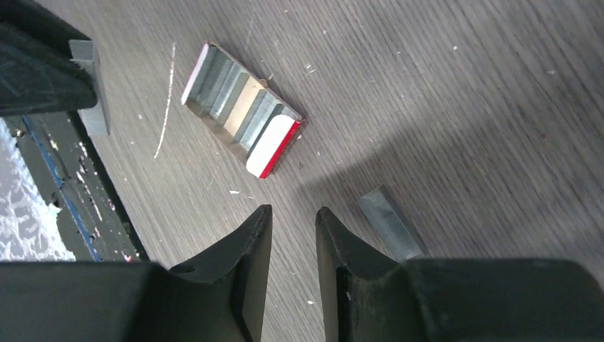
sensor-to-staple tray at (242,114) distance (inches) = 6.4
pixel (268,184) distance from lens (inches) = 6.9
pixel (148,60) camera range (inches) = 8.0
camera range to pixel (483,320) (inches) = 1.2
